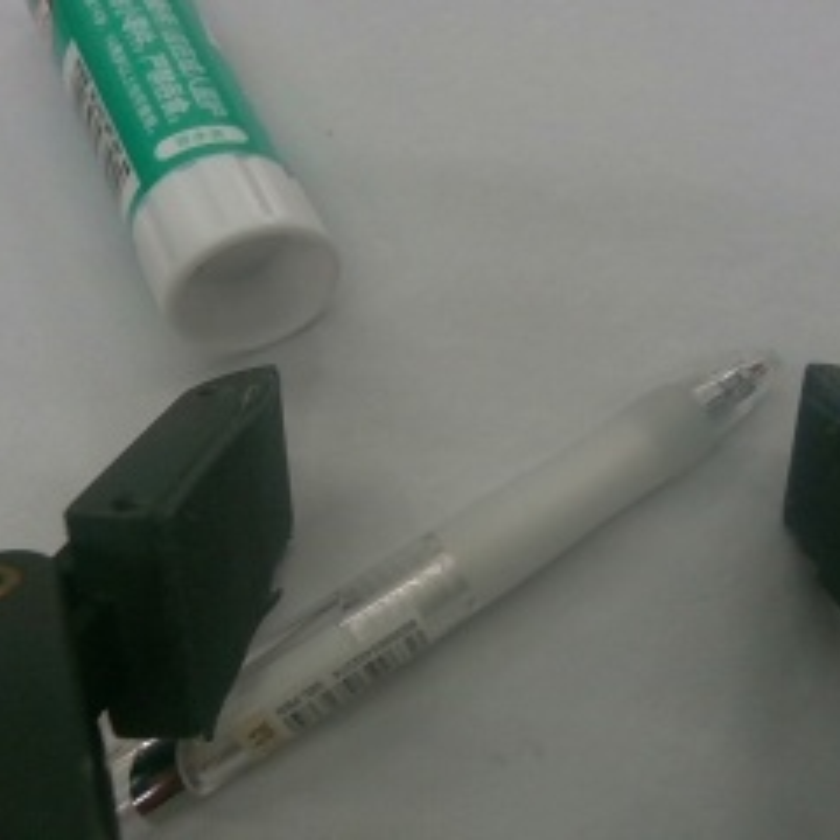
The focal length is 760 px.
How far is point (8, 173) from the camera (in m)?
0.13
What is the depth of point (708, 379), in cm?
10.5
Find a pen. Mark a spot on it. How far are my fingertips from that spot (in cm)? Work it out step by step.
Where the fingertips would meet: pixel (545, 464), depth ~ 11.2 cm
Pen: pixel (386, 617), depth ~ 9.2 cm
Ahead = object depth - fingertip depth = 9.2 - 11.2 = -2.0 cm
Right of the fingertips ~ -2.1 cm
Down from the fingertips ~ 1.7 cm
Straight-line distance = sqrt(ahead**2 + right**2 + down**2) = sqrt((-2.0)**2 + (-2.1)**2 + 1.7**2) = 3.4 cm
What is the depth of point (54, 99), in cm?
14.0
